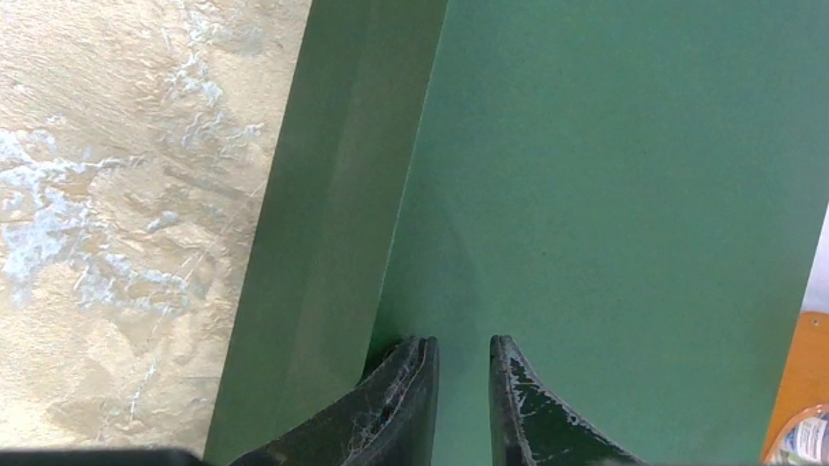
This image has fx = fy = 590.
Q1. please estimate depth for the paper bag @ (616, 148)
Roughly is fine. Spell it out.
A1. Nineteen centimetres.

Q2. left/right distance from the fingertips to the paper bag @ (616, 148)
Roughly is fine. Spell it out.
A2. Right by five centimetres.

